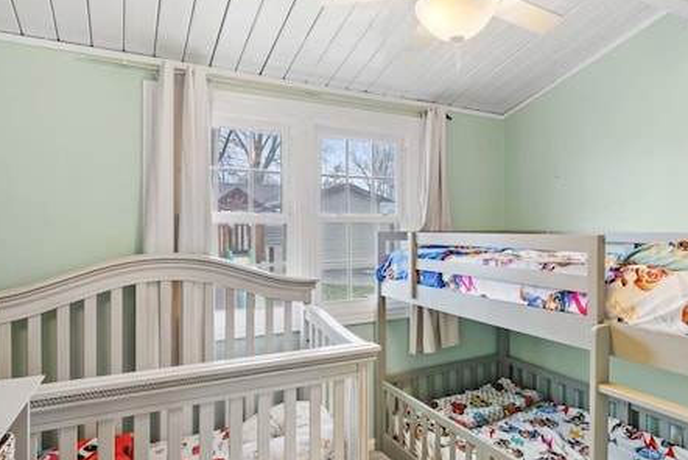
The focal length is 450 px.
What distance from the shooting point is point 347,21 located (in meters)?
2.33

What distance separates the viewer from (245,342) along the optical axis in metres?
2.63

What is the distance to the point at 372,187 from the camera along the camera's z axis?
123 inches

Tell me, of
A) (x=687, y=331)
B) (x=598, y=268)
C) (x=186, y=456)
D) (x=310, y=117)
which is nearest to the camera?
(x=687, y=331)

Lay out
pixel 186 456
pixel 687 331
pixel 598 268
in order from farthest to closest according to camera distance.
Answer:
pixel 186 456 → pixel 598 268 → pixel 687 331

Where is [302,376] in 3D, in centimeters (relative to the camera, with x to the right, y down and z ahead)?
(-15, 56, 171)

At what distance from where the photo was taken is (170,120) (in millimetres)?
2484

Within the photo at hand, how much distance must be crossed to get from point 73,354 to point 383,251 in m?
1.76

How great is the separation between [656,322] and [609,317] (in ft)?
0.52

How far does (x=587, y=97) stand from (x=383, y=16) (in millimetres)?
1471

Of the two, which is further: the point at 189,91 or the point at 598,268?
the point at 189,91

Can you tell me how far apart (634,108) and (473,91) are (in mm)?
1035

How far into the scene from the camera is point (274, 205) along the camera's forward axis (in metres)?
2.85

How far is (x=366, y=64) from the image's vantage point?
8.83 ft

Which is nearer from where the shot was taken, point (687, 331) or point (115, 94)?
point (687, 331)

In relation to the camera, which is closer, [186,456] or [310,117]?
[186,456]

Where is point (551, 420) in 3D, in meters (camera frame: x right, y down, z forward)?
(1.30, 1.19, 2.58)

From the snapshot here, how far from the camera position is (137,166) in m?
2.53

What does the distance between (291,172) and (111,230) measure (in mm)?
1011

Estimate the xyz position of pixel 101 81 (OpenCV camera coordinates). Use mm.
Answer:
(-1196, -741, 2474)

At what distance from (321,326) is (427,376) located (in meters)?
1.22

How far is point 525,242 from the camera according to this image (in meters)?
1.77

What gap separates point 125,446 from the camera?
2.16 m
